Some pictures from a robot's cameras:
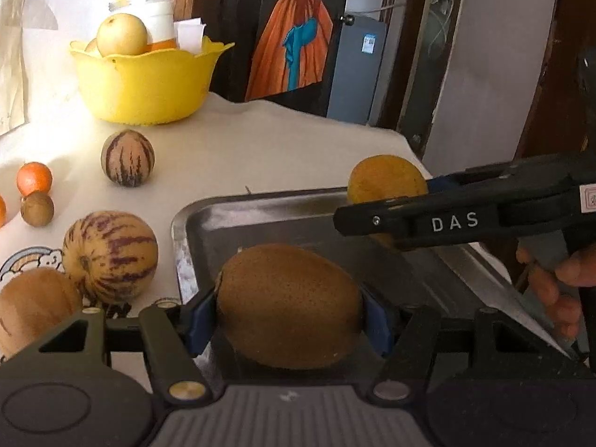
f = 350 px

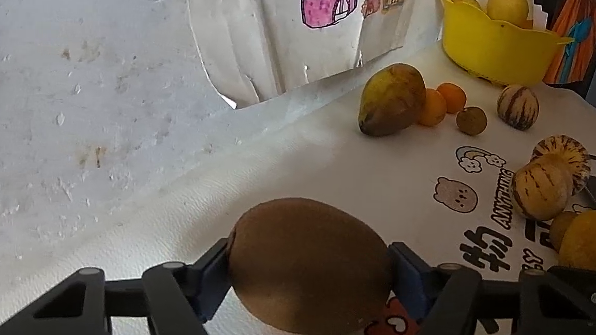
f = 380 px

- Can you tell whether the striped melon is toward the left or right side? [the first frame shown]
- Left
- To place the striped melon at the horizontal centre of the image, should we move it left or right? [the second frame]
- Left
